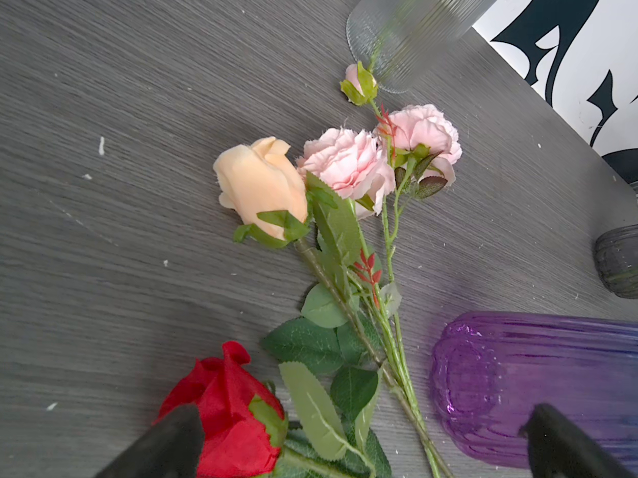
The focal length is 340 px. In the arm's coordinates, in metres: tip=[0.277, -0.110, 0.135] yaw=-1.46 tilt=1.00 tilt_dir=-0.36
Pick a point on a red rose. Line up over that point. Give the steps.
Red rose: at (240, 455)
Going straight down, the gripper lands at: (255, 409)
Offset right in the image ~ -0.004 m
Offset up in the image ~ -0.017 m
Image right, in the arm's axes = (cos(yaw), sin(yaw)) = (cos(-1.46), sin(-1.46)) = (0.111, -0.994)
Image up, in the arm's axes = (-sin(yaw), cos(yaw)) = (0.994, 0.111)
Move = offset right * image right + offset up * image up = -0.004 * (0.111, -0.994) + (-0.017) * (0.994, 0.111) = (-0.017, 0.002) m
Goal = tip + move = (0.277, -0.110) + (-0.017, 0.002) = (0.260, -0.108) m
Length of the move = sqrt((-0.017)**2 + 0.002**2) = 0.017 m
Lined up before the move (within 0.02 m)? 0.017 < 0.02, so yes
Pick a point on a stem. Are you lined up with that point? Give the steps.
Stem: at (297, 459)
Going straight down, the gripper lands at: (255, 409)
Offset right in the image ~ 0.033 m
Offset up in the image ~ -0.026 m
Image right, in the arm's axes = (cos(yaw), sin(yaw)) = (cos(-1.46), sin(-1.46)) = (0.111, -0.994)
Image up, in the arm's axes = (-sin(yaw), cos(yaw)) = (0.994, 0.111)
Move = offset right * image right + offset up * image up = 0.033 * (0.111, -0.994) + (-0.026) * (0.994, 0.111) = (-0.022, -0.036) m
Goal = tip + move = (0.277, -0.110) + (-0.022, -0.036) = (0.255, -0.146) m
Length of the move = sqrt((-0.022)**2 + (-0.036)**2) = 0.042 m
Lined up (within 0.02 m)? 0.042 >= 0.02, so no
